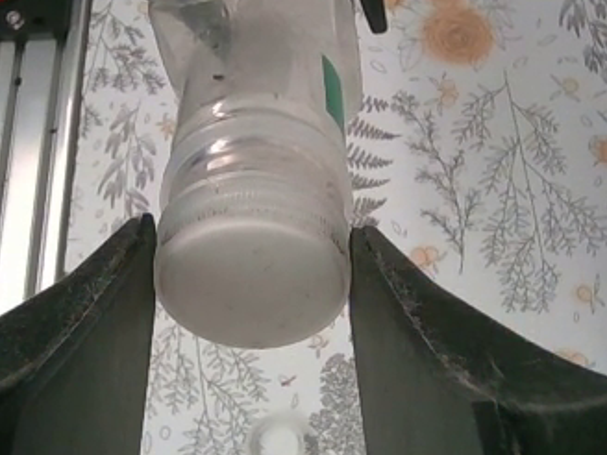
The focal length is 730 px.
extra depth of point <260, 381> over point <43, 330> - 335 mm
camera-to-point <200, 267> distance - 136 mm
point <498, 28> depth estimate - 479 mm
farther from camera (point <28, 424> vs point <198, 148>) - point <198, 148>
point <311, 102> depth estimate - 164 mm
